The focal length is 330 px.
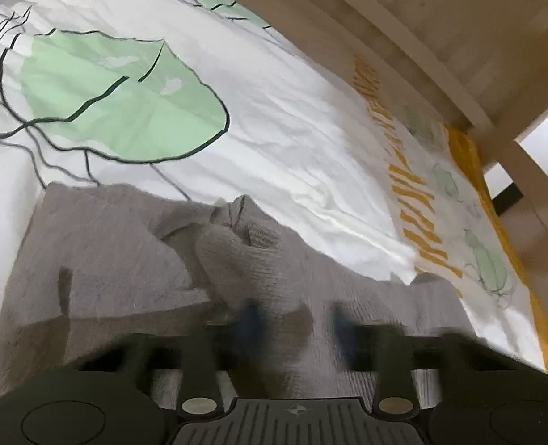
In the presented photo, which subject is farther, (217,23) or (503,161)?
(503,161)

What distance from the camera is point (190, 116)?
0.905 feet

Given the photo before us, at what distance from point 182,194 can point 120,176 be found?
0.044 metres

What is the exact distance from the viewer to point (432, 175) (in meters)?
0.670

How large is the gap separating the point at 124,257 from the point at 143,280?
0.016 meters

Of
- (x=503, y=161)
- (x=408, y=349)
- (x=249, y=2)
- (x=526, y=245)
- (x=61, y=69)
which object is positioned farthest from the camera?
(x=503, y=161)

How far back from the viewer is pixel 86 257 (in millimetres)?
130

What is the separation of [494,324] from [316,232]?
0.329m

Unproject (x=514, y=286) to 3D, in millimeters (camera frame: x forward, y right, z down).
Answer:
(530, 481, 126)

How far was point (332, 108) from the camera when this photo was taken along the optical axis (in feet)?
1.640

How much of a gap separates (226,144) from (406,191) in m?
0.310

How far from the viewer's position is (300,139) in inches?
14.98

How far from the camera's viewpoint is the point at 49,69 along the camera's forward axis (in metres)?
0.205

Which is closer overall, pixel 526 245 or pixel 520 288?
pixel 520 288

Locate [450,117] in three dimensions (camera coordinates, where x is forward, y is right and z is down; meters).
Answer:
(1.040, 0.634, -0.387)

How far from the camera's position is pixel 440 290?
0.823ft

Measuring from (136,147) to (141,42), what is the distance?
20.7cm

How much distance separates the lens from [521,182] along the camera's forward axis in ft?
2.756

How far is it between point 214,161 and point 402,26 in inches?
35.95

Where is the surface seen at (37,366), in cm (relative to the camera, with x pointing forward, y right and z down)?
(9.1, -8.8, 5.2)

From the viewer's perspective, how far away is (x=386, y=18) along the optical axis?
82.8 centimetres

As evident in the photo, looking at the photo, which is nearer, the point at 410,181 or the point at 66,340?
the point at 66,340

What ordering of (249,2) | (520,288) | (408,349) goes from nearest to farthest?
1. (408,349)
2. (520,288)
3. (249,2)
